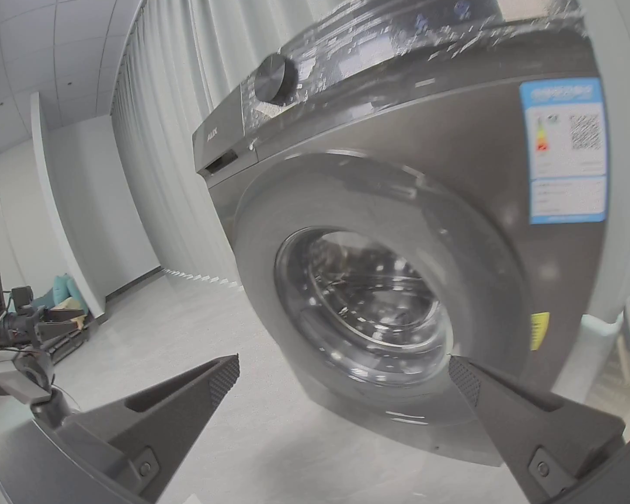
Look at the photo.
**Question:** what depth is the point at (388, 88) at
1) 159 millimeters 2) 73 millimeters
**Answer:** 1)

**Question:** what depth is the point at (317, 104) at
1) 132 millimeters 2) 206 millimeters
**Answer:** 2)

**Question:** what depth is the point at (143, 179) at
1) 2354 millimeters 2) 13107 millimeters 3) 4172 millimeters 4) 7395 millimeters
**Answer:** 1)

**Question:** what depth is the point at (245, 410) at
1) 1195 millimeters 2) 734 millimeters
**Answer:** 2)

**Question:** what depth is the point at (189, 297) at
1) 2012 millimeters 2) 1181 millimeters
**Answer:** 1)

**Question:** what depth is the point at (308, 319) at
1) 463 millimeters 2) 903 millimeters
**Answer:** 1)

